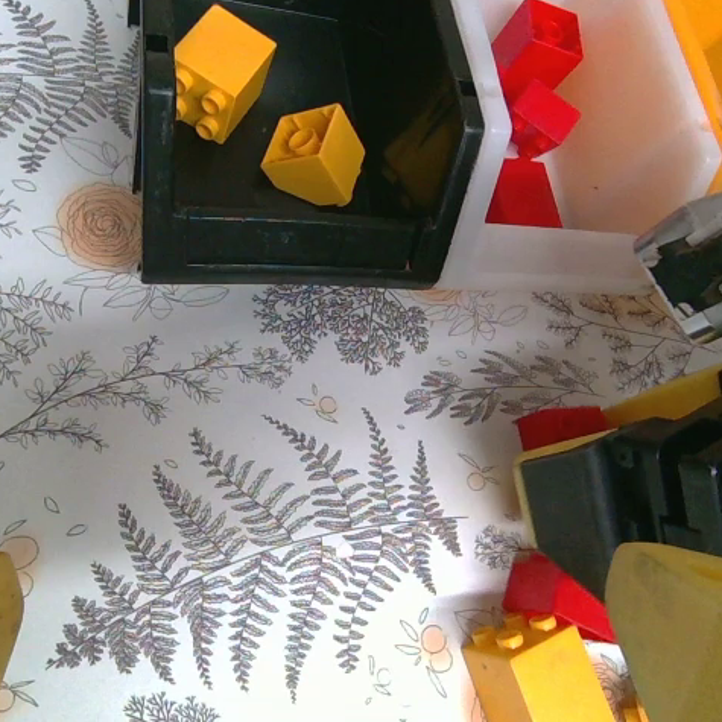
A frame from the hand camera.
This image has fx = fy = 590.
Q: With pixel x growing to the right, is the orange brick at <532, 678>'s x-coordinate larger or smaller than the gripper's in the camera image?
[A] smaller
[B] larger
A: B
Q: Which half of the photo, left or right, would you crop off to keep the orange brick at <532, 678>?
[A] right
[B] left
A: B
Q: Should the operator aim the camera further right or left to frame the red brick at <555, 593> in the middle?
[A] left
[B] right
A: B
